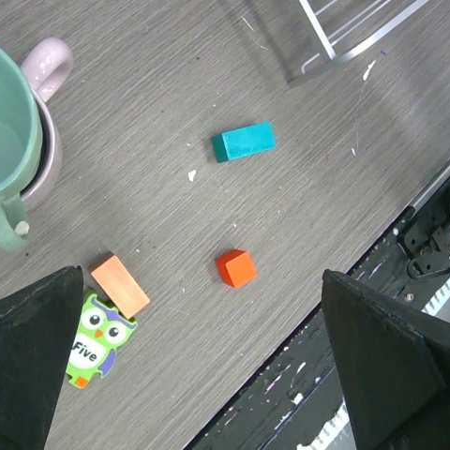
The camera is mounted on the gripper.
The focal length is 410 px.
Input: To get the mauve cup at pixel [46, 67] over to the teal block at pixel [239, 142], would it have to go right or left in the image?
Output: right
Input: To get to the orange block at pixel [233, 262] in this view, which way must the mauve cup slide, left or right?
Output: right
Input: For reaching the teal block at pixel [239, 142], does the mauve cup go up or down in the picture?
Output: down
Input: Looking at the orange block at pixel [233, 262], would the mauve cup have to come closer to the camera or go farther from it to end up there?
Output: farther
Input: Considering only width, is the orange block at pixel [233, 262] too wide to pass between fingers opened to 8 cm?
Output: no
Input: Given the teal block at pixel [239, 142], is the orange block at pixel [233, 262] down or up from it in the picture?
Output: down
